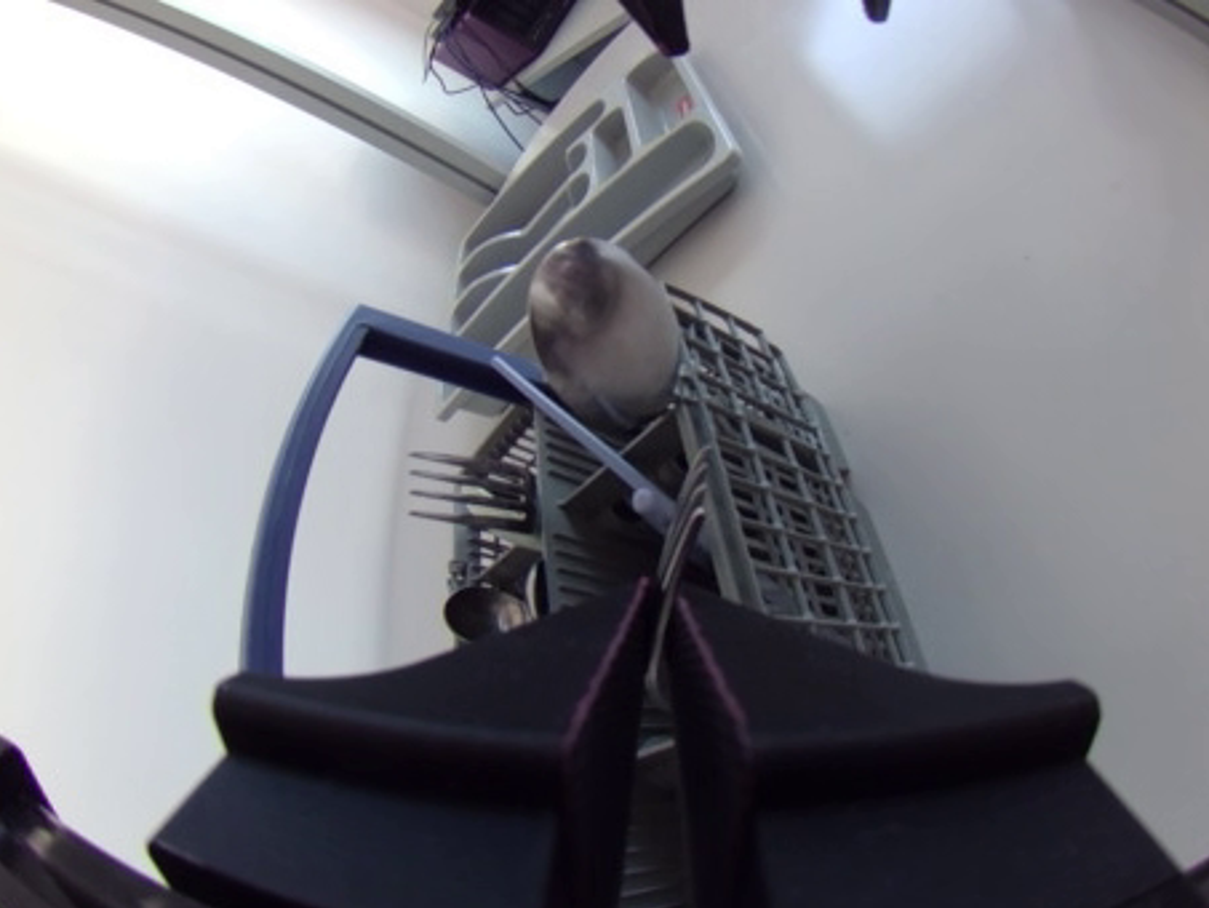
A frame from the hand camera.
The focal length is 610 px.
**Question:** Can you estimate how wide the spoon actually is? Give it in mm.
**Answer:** 38

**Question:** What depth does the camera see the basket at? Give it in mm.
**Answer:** 199

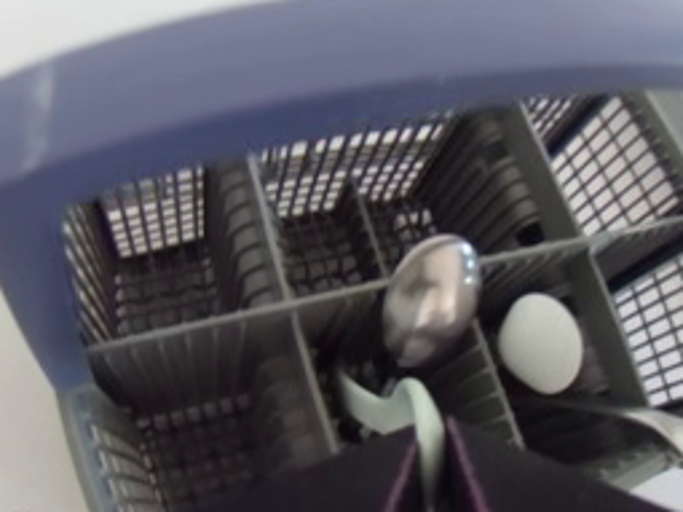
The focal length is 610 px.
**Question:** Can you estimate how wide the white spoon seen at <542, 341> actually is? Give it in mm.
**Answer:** 27

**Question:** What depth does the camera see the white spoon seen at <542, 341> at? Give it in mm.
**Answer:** 167

